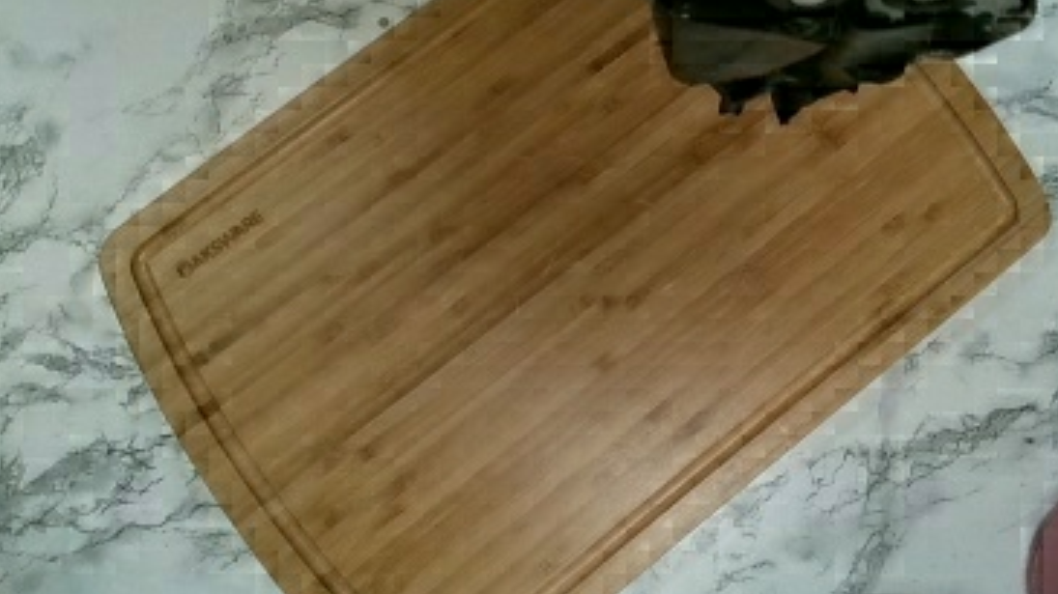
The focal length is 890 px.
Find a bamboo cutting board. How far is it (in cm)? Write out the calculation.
Location: (557, 302)
Edges: (395, 27), (741, 489)
Size in the image = sqrt((741 - 395)^2 + (489 - 27)^2) = 577 px
Actual size ≈ 29.6 cm
Depth = focal length * actual size / size in the image = 890 * 29.6 / 577 = 45.7 cm
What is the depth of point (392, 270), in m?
0.449
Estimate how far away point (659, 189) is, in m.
0.454
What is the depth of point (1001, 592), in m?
0.426
